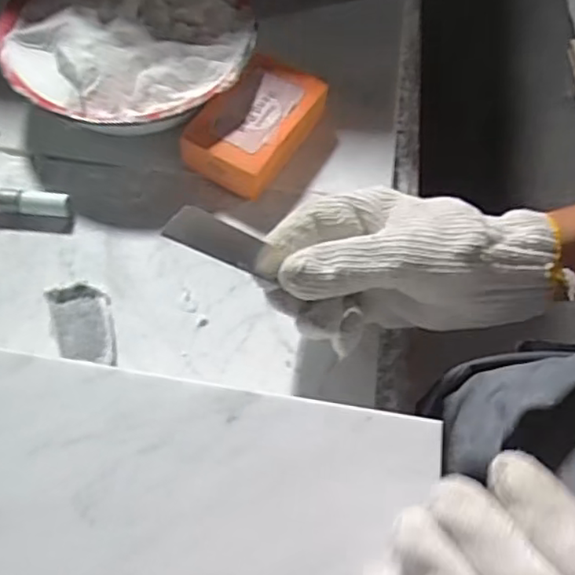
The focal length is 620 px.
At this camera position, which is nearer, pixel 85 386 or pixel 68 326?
pixel 85 386

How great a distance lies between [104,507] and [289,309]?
0.424 feet

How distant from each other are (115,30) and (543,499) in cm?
37.3

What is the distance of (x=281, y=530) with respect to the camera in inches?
10.20

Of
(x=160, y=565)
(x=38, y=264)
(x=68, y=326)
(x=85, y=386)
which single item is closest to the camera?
(x=160, y=565)

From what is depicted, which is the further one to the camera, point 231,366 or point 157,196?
point 157,196

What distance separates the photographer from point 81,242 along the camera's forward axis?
0.390 m

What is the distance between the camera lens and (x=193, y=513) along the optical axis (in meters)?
0.260

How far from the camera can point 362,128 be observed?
45.8cm

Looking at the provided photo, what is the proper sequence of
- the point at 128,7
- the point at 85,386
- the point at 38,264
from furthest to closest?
the point at 128,7
the point at 38,264
the point at 85,386

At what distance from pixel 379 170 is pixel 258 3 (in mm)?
189

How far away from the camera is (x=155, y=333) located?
0.365 m

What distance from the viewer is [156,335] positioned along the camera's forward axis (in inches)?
14.31

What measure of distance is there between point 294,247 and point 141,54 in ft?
0.644

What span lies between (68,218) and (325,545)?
0.851 ft

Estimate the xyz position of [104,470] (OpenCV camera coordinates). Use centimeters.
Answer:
(-8.1, 8.1, 26.7)

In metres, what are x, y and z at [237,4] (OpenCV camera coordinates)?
(-0.035, -0.194, 0.439)

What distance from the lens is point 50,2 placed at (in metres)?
0.430

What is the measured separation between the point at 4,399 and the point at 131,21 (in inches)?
10.69

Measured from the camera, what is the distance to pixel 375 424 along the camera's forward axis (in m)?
0.289

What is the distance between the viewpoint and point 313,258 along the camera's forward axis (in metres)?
0.302

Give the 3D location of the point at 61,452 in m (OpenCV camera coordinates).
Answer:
(-0.101, 0.074, 0.269)
